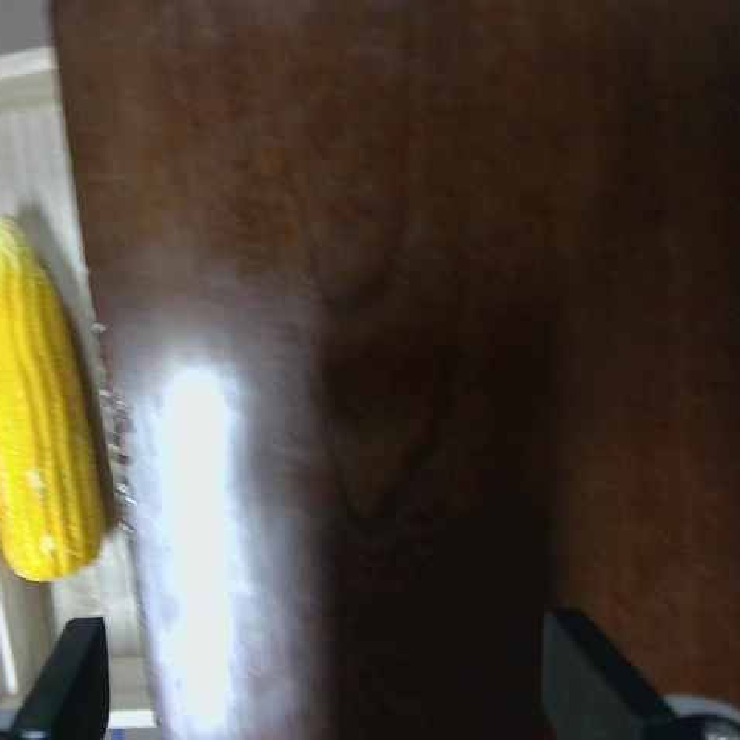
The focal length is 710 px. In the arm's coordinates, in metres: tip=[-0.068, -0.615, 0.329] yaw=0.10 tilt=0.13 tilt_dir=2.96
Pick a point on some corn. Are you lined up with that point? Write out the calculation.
Corn: at (36, 440)
Where the gripper would land: (338, 494)
Gap right in the image ≈ -0.145 m
Gap up in the image ≈ 0.014 m
Image right, in the arm's axes = (cos(yaw), sin(yaw)) = (cos(0.10), sin(0.10)) = (0.995, 0.100)
Image up, in the arm's axes = (-sin(yaw), cos(yaw)) = (-0.100, 0.995)
Move = gap right × image right + gap up × image up = -0.145 × (0.995, 0.100) + 0.014 × (-0.100, 0.995) = (-0.146, -0.001) m
New position = tip + move = (-0.068, -0.615) + (-0.146, -0.001) = (-0.214, -0.616) m
Distance to move = √((-0.146)² + (-0.001)²) = 0.146 m
Lined up (within 0.02 m)? 0.146 ≥ 0.02, so no
